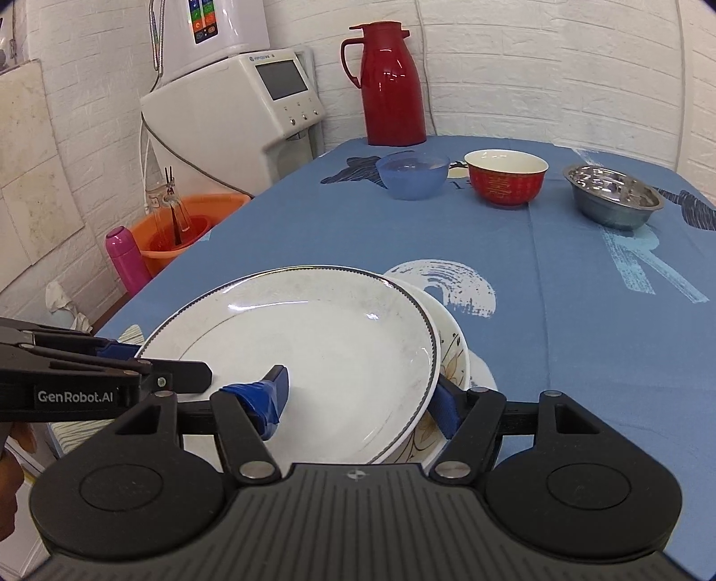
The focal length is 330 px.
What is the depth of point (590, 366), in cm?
18.5
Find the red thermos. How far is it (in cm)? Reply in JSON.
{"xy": [389, 85], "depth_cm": 61.5}
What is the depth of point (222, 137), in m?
0.683
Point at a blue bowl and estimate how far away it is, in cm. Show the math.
Position in the image: (412, 174)
Endpoints: (379, 175), (447, 175)
Span in pixels = 447 - 379 = 68 px
Physical span ≈ 8.8 cm
Distance = focal length × physical span / span in pixels = 330 × 8.8 / 68 = 42.7 cm
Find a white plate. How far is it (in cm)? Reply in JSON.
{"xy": [313, 349], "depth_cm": 17.0}
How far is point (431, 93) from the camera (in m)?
0.688
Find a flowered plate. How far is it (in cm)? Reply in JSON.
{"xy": [452, 353], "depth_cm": 14.5}
